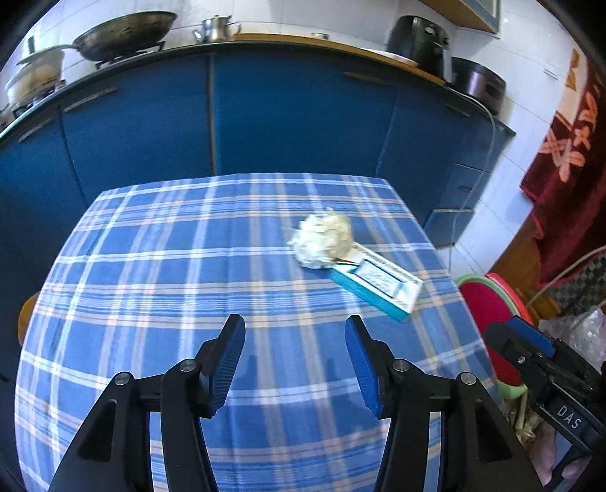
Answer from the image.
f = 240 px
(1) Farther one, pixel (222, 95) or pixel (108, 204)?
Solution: pixel (222, 95)
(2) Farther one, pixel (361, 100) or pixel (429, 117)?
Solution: pixel (429, 117)
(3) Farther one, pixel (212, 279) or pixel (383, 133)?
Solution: pixel (383, 133)
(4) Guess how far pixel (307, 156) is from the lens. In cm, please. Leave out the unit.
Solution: 57.5
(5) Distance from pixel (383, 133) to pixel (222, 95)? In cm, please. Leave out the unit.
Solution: 43.6
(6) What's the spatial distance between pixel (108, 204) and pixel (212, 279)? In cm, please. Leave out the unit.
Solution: 26.9
